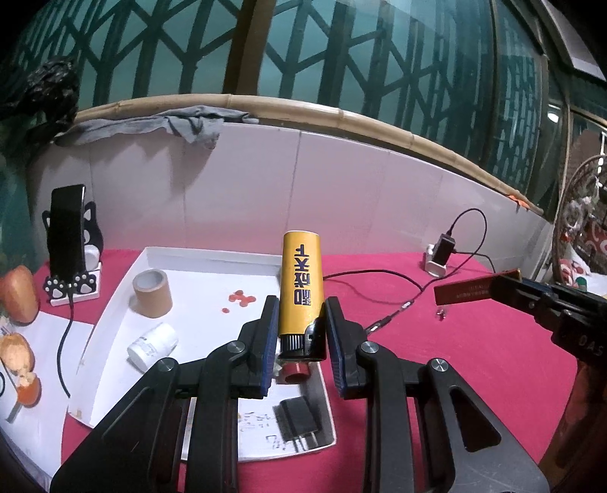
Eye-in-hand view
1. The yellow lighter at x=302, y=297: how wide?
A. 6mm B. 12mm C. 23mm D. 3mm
C.
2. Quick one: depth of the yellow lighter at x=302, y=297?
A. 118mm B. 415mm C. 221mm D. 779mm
A.
